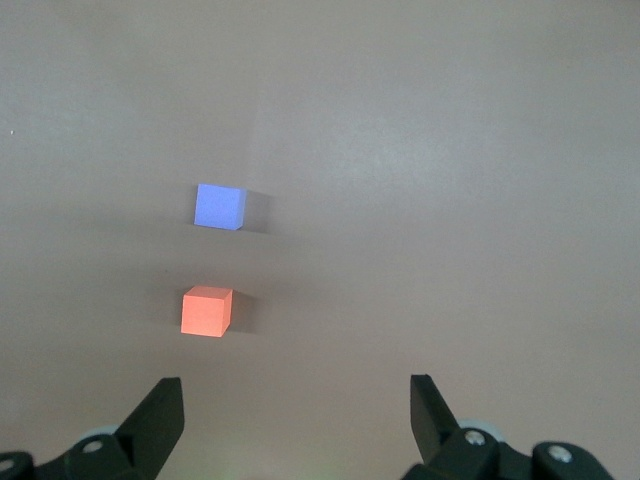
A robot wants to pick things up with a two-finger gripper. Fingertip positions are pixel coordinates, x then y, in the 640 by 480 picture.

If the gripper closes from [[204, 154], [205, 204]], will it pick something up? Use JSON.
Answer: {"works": false, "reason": "finger_hits_object"}

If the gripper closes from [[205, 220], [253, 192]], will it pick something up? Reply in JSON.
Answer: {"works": false, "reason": "finger_hits_object"}

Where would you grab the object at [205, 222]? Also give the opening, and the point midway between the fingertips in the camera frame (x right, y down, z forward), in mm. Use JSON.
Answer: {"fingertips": [[220, 231], [227, 180]], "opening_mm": 78, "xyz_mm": [-149, -53, 586]}

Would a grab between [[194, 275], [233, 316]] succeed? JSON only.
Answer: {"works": false, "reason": "slips"}

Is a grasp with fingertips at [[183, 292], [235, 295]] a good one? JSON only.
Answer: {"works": true}

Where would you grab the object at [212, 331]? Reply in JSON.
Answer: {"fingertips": [[188, 288], [228, 329]]}

